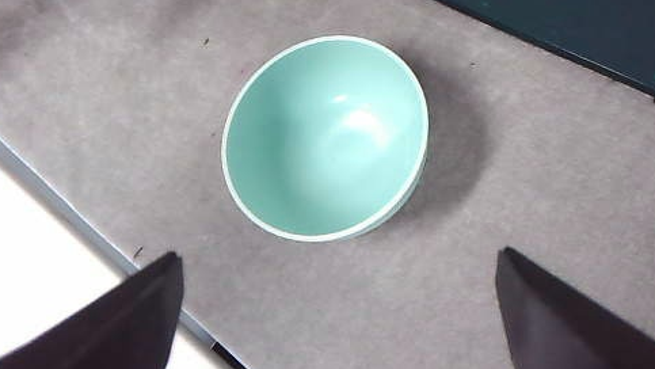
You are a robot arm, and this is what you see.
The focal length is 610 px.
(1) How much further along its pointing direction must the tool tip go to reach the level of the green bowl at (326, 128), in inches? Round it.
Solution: 10 inches
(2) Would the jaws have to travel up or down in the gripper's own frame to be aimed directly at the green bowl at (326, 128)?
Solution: down
